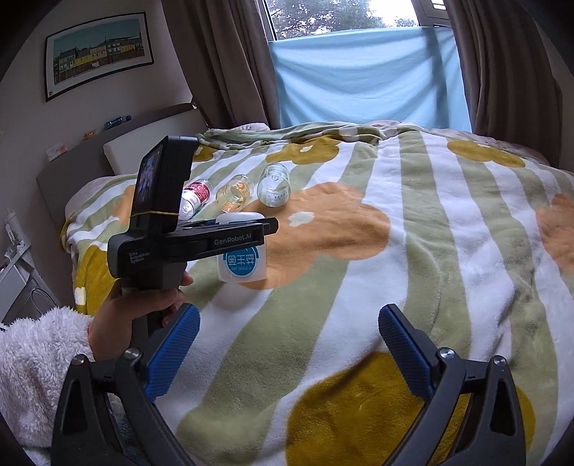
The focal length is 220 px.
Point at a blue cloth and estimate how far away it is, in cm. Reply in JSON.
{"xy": [401, 75], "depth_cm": 75.4}
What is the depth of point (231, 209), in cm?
42.8
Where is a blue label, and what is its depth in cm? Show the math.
Location: (242, 262)
Edges: (227, 266), (257, 259)
Size in pixels = sqrt((257 - 227)^2 + (266 - 259)^2) = 31 px
Actual size: about 3.3 cm
Distance from the camera = focal length * actual size / size in pixels = 220 * 3.3 / 31 = 23.4 cm
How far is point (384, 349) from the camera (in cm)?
14.9
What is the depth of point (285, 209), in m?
0.40
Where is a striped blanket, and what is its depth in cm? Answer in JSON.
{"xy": [457, 230], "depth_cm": 24.1}
